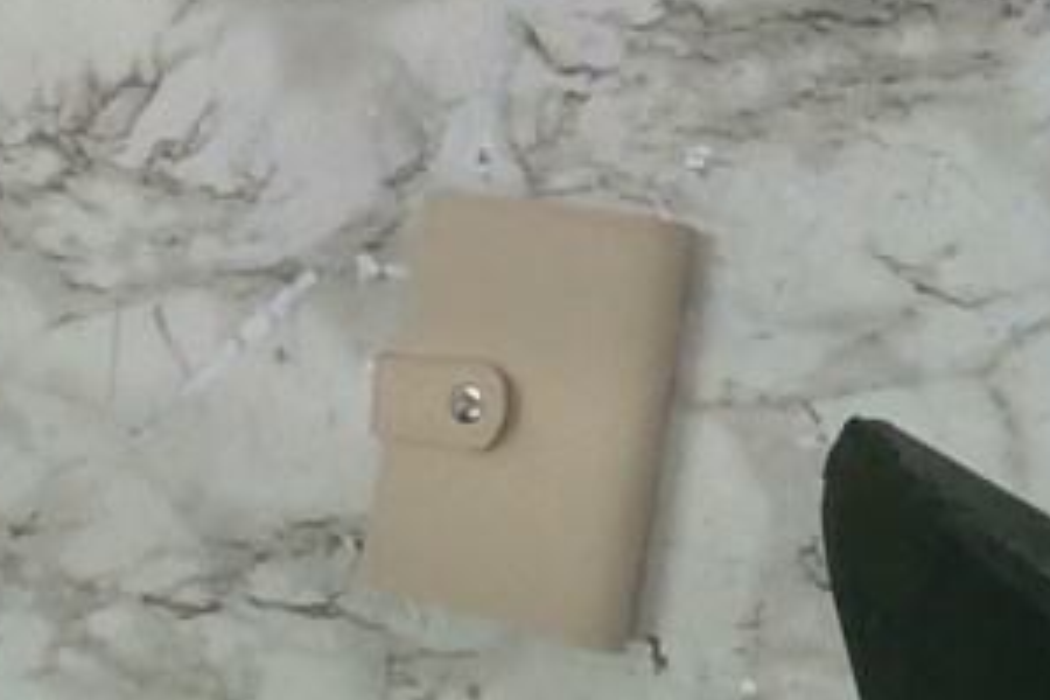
Ignore everything else; how wide is the card holder near (x=519, y=379)?
7.7 cm
the depth at the card holder near (x=519, y=379)?
37.9 cm
